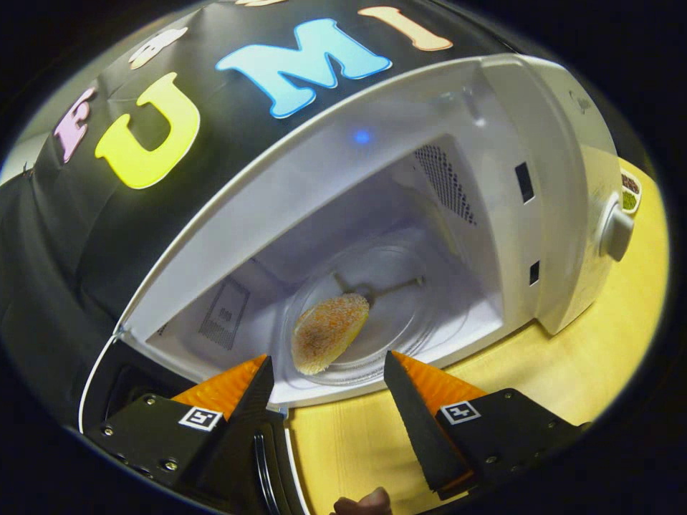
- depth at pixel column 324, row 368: 216 mm
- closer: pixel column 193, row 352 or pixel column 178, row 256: pixel column 178, row 256
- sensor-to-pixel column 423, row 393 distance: 86 mm
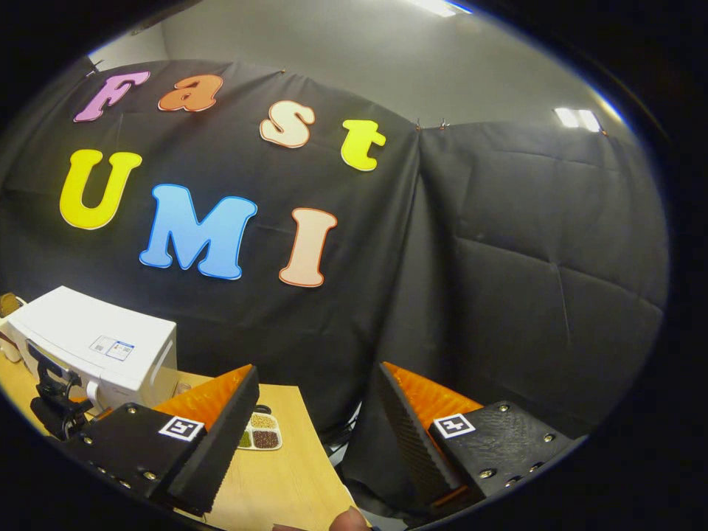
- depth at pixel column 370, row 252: 871 mm
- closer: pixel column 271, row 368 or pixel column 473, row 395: pixel column 473, row 395
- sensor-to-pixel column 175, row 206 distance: 516 mm
